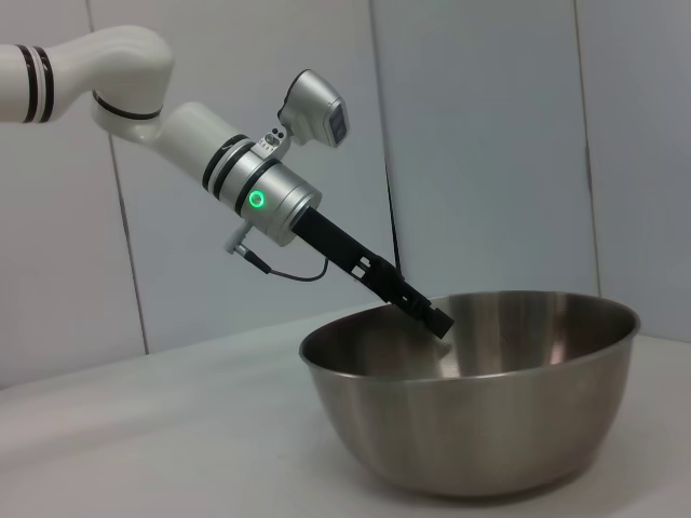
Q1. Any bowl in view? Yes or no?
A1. yes

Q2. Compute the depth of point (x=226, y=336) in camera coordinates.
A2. About 86.8 cm from the camera.

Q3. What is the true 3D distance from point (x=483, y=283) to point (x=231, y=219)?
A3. Approximately 33.6 cm.

